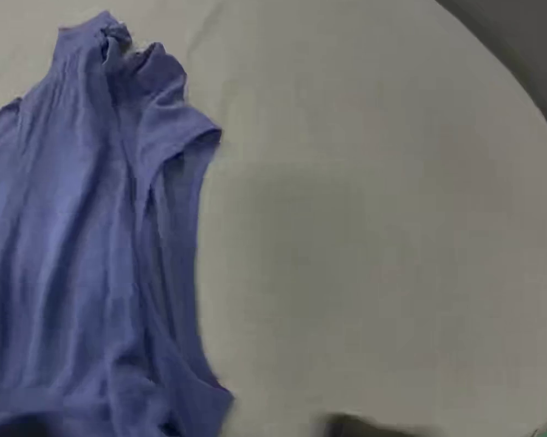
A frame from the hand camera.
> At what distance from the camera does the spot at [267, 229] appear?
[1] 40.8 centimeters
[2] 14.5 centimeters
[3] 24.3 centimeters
[3] 24.3 centimeters
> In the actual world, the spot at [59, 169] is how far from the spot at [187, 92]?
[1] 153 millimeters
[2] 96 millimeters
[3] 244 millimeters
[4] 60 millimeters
[1] 153 millimeters
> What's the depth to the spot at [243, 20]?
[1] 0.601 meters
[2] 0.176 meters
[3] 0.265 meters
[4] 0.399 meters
[4] 0.399 meters
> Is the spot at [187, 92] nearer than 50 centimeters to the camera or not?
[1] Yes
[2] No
[1] Yes
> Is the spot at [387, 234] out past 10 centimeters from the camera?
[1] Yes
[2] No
[1] Yes
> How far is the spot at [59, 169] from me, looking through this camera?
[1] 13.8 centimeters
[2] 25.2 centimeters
[2] 25.2 centimeters
